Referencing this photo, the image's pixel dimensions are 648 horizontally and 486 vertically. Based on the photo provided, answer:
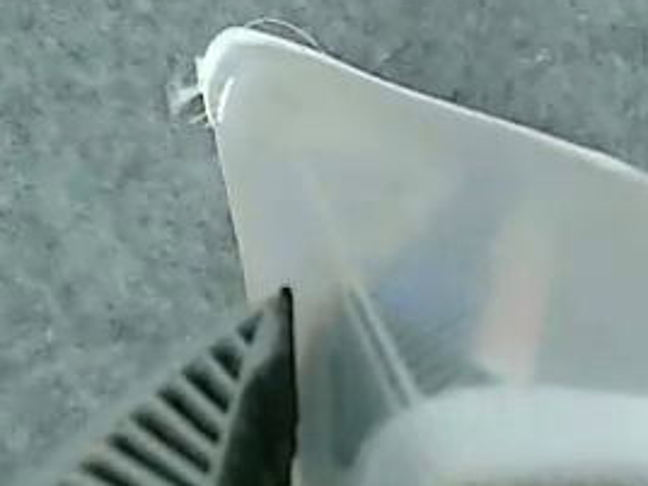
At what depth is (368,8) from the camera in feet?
1.020

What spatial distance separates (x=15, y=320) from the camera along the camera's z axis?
266mm

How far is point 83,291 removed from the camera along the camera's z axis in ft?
0.887

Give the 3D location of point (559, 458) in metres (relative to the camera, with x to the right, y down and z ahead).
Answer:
(0.022, 0.020, 0.101)

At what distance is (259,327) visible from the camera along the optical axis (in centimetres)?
13.8

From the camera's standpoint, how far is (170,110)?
0.287m

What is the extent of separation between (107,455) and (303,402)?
0.043 m

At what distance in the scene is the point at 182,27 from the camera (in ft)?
0.963

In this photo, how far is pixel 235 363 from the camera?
0.426 feet

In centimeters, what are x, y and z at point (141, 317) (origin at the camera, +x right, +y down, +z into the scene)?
(-4.4, 1.8, 27.1)

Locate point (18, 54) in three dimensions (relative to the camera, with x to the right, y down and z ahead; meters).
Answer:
(-0.076, -0.047, 0.279)

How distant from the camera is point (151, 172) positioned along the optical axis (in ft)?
0.921

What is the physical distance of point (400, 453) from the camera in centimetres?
10.3
